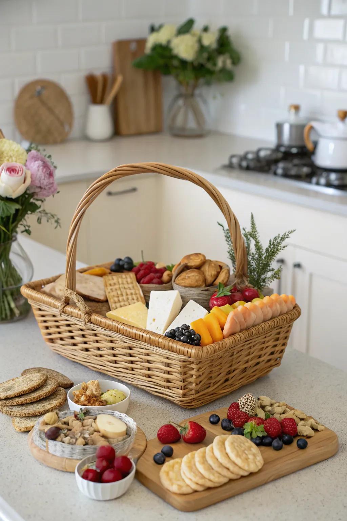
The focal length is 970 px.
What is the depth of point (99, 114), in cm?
324.1
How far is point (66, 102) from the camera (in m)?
3.197
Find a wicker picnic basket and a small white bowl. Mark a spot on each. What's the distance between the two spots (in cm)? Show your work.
Wicker picnic basket: at (152, 348), depth ≈ 146.6 cm
Small white bowl: at (104, 388), depth ≈ 150.7 cm
Difference across the image ≈ 10.1 cm
Depth difference = 150.7 − 146.6 = 4.1 cm
Straight-line distance = √(difference across the image² + depth difference²) = √(10.1² + 4.1²) = 10.9 cm
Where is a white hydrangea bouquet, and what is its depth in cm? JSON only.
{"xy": [189, 67], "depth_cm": 318.6}
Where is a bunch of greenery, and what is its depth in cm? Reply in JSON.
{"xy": [259, 254], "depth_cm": 166.7}
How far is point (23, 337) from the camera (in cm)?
174.6
